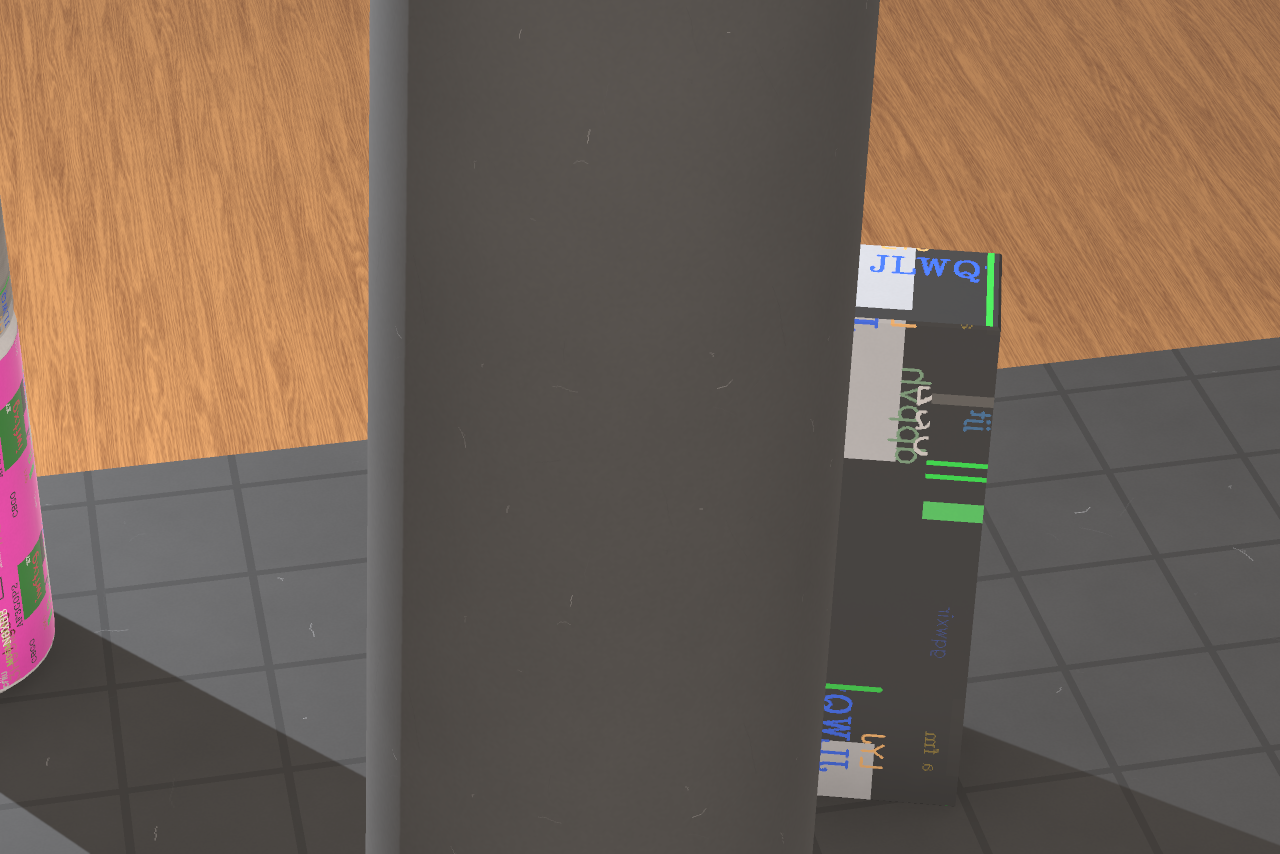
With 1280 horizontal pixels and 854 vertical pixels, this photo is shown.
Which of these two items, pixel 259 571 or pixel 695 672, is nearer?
pixel 695 672

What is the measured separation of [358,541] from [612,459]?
2.015 feet

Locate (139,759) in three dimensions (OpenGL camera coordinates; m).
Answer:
(-0.150, -0.100, -0.916)

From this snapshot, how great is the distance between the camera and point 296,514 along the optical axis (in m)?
1.02

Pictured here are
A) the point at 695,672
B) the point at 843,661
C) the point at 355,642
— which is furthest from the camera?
the point at 355,642

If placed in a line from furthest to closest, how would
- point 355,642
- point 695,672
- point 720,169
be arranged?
point 355,642 → point 695,672 → point 720,169

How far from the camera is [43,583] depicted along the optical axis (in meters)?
0.94

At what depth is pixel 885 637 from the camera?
2.850ft

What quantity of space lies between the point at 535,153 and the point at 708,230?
0.079ft

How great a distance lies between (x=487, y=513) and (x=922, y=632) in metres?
0.47

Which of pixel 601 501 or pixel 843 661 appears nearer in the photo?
pixel 601 501

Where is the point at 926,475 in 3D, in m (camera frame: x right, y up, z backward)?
(0.078, -0.013, -0.835)

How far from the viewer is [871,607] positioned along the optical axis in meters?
0.86

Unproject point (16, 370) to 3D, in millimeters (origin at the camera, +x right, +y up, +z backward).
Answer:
(-182, 16, -893)

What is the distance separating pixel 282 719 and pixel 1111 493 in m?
0.29

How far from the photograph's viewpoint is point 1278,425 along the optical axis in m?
1.07

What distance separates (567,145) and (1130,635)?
62.0 centimetres

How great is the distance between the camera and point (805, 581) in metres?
0.42

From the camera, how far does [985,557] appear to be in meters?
1.00

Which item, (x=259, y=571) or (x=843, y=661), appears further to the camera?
(x=259, y=571)

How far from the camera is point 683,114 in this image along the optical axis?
37.9cm

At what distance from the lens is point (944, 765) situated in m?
0.89

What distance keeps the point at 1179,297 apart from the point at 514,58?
2.21m
